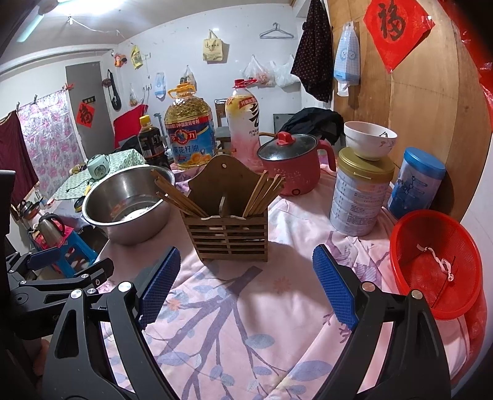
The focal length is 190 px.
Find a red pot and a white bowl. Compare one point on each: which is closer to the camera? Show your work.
Red pot: at (290, 156), depth: about 43.8 cm
White bowl: at (370, 141), depth: about 27.4 cm
Depths: 27.4 < 43.8
Closer: white bowl
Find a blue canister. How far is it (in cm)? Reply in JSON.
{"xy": [406, 202], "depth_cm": 34.6}
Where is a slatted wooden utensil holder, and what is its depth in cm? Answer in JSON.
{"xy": [223, 188], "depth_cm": 33.6}
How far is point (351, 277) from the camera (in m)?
0.087
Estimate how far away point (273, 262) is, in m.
0.357
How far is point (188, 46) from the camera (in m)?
1.855
